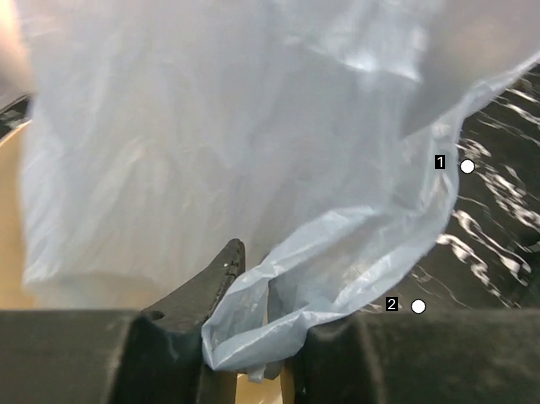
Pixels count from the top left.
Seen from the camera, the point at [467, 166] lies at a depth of 52 cm.
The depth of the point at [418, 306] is 43 cm.
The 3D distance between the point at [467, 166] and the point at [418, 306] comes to 22 cm.
